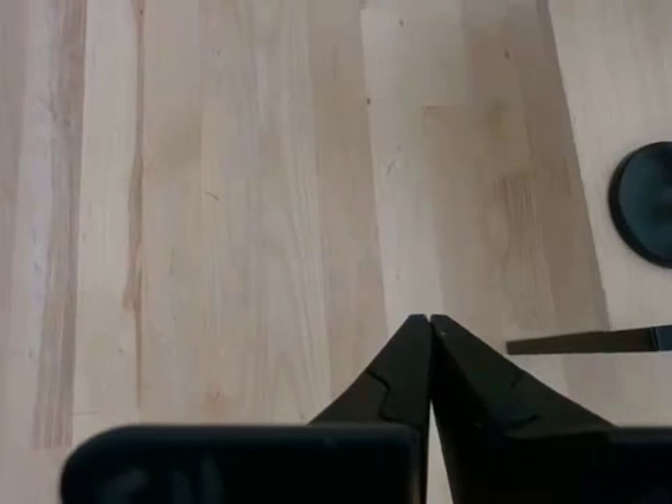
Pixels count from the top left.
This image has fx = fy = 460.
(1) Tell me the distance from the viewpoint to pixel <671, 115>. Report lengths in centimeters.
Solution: 23.5
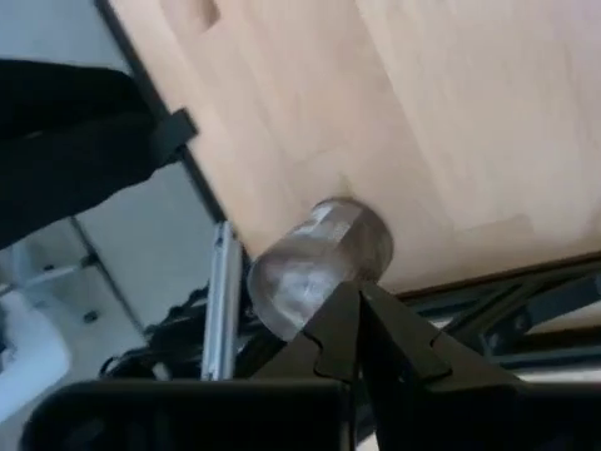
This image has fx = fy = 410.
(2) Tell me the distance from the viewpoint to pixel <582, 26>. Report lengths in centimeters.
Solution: 21.1
